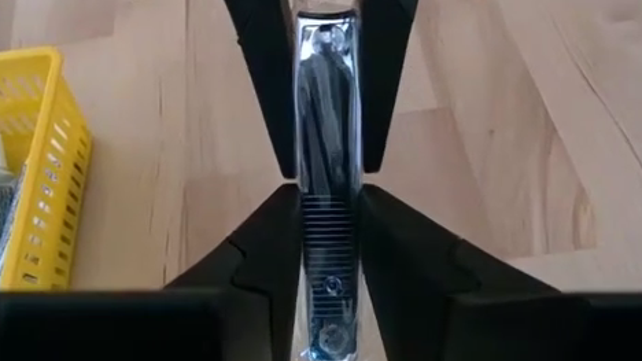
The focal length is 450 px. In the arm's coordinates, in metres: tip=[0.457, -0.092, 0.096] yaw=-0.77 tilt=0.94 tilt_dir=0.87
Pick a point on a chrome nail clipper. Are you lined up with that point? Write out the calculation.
Chrome nail clipper: pixel (325, 114)
Where the gripper would land, going straight down: (331, 207)
Error right in the picture ≈ -0.001 m
Error up in the picture ≈ 0.013 m
Picture right, in the arm's axes = (cos(yaw), sin(yaw)) = (cos(-0.77), sin(-0.77)) = (0.718, -0.696)
Picture up, in the arm's axes = (-sin(yaw), cos(yaw)) = (0.696, 0.718)
Move = error right × picture right + error up × picture up = -0.001 × (0.718, -0.696) + 0.013 × (0.696, 0.718) = (0.008, 0.010) m
New position = tip + move = (0.457, -0.092) + (0.008, 0.010) = (0.465, -0.082) m
Length of the move = √(0.008² + 0.010²) = 0.013 m
Lined up (within 0.02 m)? 0.013 < 0.02, so yes
